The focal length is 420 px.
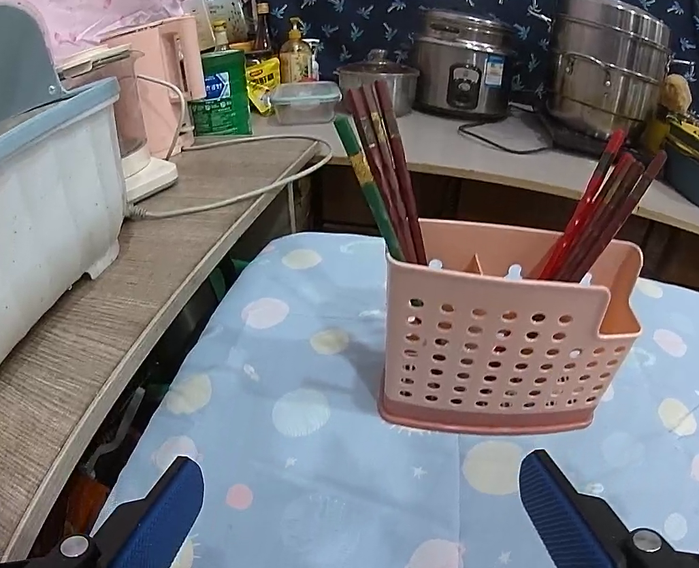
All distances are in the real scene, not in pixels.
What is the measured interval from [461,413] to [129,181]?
0.502m

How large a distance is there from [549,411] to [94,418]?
34.1 centimetres

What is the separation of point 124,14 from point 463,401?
878mm

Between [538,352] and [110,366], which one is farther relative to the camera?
[110,366]

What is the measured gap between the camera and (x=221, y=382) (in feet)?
1.135

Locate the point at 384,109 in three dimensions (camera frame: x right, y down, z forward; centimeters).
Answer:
(2.1, -10.9, 24.4)

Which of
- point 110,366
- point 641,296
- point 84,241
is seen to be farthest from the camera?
point 641,296

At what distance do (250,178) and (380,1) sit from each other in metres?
0.834

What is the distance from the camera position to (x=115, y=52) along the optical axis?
426 millimetres

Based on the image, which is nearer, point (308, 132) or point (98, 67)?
point (98, 67)

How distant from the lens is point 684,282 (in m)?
0.749

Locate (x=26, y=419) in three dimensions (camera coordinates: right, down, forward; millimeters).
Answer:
(-245, 92, 234)

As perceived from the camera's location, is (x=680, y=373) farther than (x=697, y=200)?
No

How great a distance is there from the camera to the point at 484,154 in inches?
28.24

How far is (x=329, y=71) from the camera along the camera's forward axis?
119.8 cm

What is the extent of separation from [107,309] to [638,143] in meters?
1.030

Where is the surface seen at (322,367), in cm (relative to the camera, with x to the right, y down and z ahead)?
(-2.4, 7.3, 36.0)

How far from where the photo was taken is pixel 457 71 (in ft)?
2.698

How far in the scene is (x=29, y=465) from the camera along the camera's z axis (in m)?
0.204

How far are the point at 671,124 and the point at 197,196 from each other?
3.077 ft

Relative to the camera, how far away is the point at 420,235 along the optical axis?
0.270 metres

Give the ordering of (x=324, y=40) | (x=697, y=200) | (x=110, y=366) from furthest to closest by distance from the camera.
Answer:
1. (x=324, y=40)
2. (x=697, y=200)
3. (x=110, y=366)

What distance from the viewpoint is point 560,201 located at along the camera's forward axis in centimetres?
72.2
